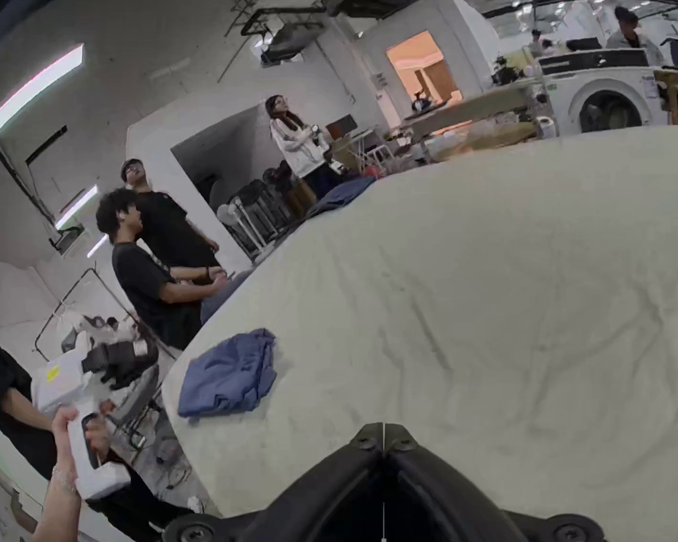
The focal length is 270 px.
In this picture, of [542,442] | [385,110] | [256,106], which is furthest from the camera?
[385,110]

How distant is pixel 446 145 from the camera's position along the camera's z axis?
185.4 cm

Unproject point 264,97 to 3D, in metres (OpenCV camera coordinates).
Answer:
(-1.547, -3.405, 4.574)

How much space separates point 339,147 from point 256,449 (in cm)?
517.9

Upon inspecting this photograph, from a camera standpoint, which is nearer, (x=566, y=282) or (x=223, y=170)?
(x=566, y=282)

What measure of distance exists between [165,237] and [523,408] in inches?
81.19

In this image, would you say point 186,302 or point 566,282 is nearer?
point 566,282

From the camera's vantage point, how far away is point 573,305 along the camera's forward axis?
21.3cm

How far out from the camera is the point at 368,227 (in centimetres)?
72.2

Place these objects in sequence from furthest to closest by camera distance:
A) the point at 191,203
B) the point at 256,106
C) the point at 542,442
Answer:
the point at 256,106 → the point at 191,203 → the point at 542,442

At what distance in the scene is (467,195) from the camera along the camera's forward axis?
0.571 meters

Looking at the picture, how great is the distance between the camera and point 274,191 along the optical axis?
500.1 centimetres

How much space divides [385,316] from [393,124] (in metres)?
6.312

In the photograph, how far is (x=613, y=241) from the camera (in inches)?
9.07

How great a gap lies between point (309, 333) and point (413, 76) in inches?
281.98

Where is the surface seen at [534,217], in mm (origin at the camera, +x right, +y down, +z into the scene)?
(318, -101, 367)

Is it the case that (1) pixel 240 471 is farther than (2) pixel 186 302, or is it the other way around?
(2) pixel 186 302

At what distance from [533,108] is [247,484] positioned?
1890 mm

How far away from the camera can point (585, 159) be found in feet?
1.386

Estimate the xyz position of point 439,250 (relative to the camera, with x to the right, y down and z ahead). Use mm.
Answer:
(173, -38, 446)

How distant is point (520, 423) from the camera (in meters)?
0.168

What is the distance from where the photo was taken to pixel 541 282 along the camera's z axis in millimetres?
265

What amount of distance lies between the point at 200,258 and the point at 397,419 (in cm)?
193.5
